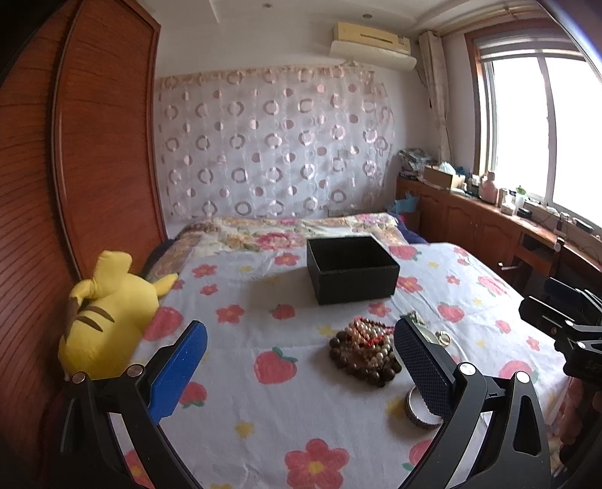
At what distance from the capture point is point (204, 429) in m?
0.164

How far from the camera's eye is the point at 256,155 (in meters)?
1.964

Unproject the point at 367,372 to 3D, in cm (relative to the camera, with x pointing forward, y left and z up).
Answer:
(22.1, -7.2, -12.6)

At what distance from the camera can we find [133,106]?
2.393 ft

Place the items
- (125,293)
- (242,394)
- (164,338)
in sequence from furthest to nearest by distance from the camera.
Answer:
(125,293) → (164,338) → (242,394)

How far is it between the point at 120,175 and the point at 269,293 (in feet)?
3.057

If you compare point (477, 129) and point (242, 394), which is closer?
point (242, 394)

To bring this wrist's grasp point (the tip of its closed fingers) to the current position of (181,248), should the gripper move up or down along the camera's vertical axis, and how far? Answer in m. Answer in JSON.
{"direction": "up", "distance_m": 0.076}

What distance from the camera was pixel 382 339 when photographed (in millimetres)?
246

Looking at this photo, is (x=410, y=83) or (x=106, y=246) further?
(x=410, y=83)

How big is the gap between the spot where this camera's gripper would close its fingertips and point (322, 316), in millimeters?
204

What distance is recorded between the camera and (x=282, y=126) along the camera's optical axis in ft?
6.174

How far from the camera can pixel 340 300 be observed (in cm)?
34.5

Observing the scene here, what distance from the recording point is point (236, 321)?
31.6 centimetres

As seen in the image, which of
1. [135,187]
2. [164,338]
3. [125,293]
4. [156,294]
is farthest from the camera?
[135,187]

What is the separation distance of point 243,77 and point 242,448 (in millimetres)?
2370

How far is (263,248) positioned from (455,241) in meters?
1.428

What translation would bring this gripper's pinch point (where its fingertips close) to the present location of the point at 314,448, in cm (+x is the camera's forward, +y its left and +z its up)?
(2.4, -1.3, -13.8)

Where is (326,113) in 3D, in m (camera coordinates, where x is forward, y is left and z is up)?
(1.863, -0.242, 1.339)

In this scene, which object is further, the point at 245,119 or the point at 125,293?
the point at 245,119

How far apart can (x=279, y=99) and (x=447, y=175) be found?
1604mm

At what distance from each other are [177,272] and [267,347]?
29.65 inches

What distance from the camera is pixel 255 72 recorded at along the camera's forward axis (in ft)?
5.252

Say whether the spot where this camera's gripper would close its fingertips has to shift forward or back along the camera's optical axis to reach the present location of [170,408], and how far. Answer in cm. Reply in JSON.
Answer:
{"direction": "back", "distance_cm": 6.7}

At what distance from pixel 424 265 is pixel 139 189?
4.076 ft

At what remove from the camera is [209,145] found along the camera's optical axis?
184.7 cm

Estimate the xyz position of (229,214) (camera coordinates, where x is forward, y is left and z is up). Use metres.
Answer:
(2.172, 0.694, 0.410)
